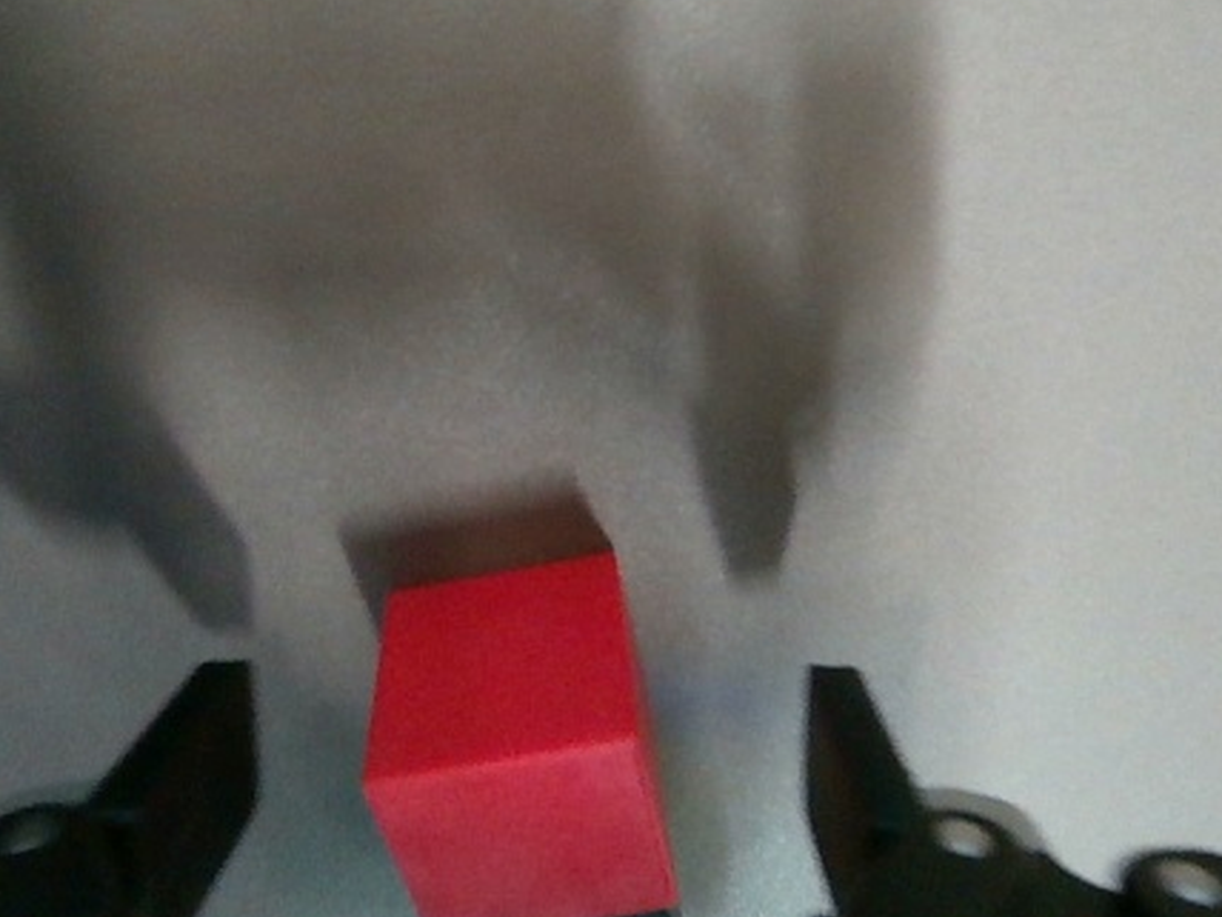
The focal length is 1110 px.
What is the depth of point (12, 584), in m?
0.157
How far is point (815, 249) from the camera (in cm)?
13.8
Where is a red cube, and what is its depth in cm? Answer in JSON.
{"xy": [512, 792], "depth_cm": 13.2}
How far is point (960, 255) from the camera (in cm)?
14.0
